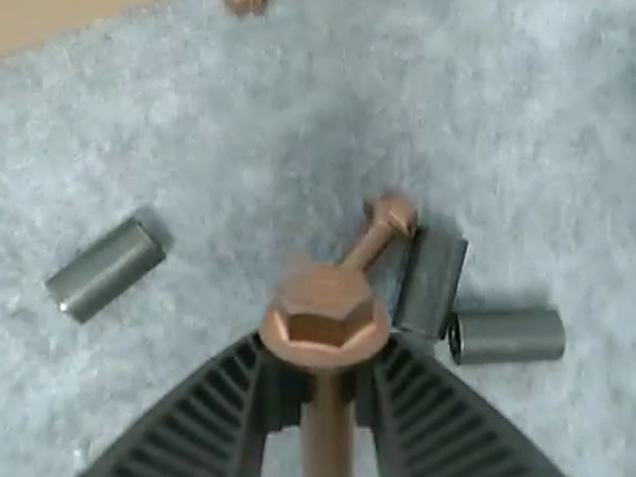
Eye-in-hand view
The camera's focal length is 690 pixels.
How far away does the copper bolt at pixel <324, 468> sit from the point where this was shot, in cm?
12.6 cm
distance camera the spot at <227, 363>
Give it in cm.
11.5 cm
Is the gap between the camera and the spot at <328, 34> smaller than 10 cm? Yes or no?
no
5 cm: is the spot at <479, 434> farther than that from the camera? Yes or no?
yes
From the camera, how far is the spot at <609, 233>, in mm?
242 mm
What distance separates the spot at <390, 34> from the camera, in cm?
25.5 cm
